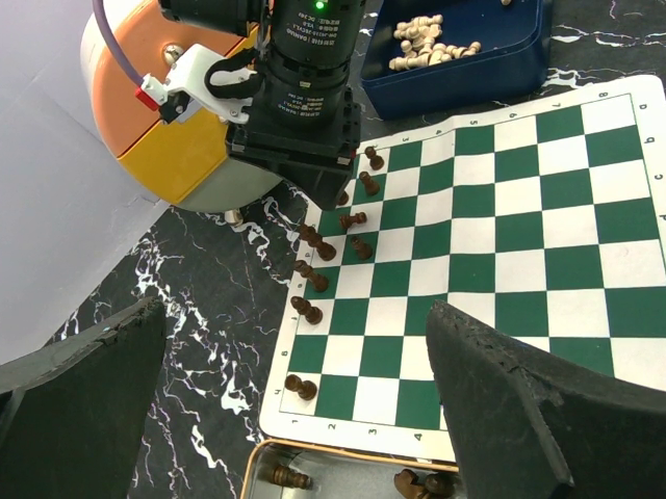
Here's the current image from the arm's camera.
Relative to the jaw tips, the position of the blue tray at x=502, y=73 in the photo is higher.
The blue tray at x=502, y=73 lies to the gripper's right.
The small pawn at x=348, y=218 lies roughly 33 cm from the fingertips.
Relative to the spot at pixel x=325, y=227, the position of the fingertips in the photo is lower.
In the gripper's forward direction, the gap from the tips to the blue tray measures 33 cm.
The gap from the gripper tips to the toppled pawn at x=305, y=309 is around 27 cm.
